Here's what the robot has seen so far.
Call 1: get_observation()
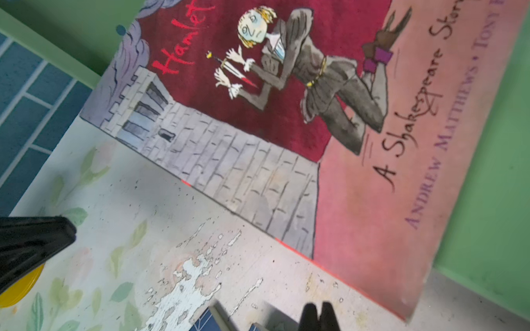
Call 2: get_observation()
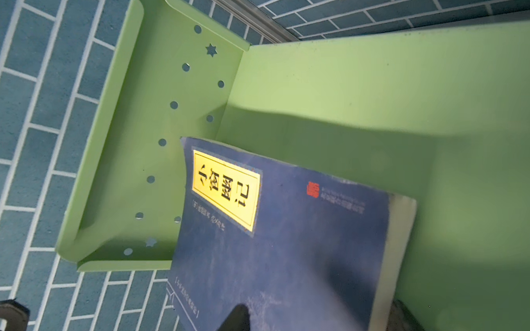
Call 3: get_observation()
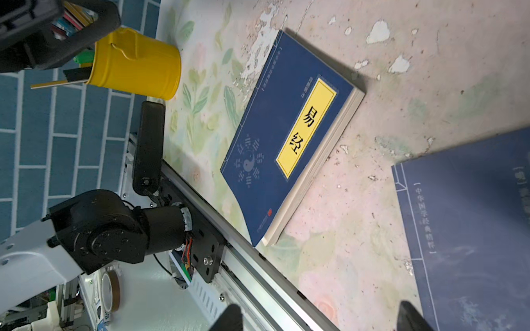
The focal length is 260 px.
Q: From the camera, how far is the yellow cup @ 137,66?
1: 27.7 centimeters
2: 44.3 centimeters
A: 2
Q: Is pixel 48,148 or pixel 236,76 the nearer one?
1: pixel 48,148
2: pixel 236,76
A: 2
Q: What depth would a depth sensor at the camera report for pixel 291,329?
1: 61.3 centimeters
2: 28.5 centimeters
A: 2
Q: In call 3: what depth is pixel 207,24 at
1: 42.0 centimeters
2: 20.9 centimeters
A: 1
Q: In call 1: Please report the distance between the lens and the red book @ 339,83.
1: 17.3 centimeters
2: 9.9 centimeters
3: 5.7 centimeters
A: 2
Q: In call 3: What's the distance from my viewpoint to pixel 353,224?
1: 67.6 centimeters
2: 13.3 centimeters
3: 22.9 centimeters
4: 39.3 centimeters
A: 3
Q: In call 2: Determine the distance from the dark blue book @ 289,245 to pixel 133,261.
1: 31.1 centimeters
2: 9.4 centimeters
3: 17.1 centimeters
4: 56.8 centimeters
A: 3
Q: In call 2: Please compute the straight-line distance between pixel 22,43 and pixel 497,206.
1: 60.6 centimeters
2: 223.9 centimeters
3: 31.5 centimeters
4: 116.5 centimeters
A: 1
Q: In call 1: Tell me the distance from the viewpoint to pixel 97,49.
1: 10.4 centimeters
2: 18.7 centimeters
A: 2
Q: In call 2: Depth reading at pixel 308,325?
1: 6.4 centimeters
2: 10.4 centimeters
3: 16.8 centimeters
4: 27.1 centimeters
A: 2
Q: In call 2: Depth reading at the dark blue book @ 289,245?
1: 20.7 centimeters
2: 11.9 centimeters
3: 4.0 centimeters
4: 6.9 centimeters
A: 2
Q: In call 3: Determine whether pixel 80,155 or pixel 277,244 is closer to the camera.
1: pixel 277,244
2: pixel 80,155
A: 1
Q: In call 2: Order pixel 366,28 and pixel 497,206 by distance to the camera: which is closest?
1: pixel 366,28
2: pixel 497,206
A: 2
